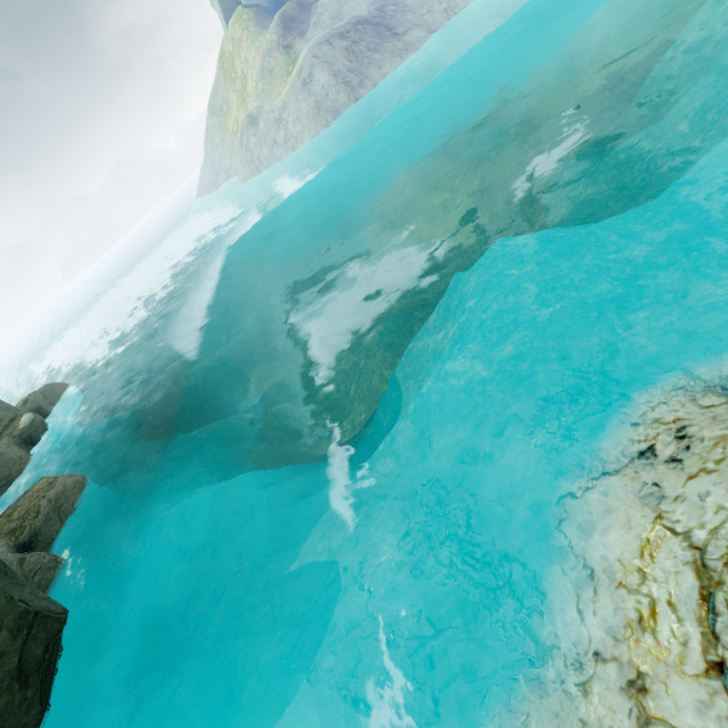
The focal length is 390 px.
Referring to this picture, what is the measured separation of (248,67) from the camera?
4516 cm

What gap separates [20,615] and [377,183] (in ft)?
88.4

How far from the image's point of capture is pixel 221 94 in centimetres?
5198

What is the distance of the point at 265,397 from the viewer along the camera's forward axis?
21843 millimetres

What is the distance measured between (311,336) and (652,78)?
20.8 m

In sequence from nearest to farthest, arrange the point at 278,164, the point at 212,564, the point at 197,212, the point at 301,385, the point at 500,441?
the point at 500,441, the point at 212,564, the point at 301,385, the point at 278,164, the point at 197,212

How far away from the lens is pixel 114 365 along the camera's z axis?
50.9 metres

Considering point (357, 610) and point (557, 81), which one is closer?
point (357, 610)

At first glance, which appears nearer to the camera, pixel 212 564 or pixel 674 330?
pixel 674 330

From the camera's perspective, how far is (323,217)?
27395mm

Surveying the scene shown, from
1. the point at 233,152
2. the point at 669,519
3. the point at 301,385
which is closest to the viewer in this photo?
the point at 669,519

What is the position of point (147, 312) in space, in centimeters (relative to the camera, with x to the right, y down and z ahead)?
(-3127, -743, 5646)

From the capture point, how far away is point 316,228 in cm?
2711

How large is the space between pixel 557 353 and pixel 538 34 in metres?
25.9

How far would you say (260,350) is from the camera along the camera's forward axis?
29.5 m

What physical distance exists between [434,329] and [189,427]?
20.7 m

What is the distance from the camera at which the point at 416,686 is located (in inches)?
145

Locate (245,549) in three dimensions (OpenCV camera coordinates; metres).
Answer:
(-2.25, 3.53, 7.37)

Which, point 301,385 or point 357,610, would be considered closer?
point 357,610

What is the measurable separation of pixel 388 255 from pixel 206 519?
1925 cm

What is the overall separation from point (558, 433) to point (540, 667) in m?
2.26

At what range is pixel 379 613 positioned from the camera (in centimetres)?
425

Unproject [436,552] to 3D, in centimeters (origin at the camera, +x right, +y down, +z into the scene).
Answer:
(82, 214, 438)
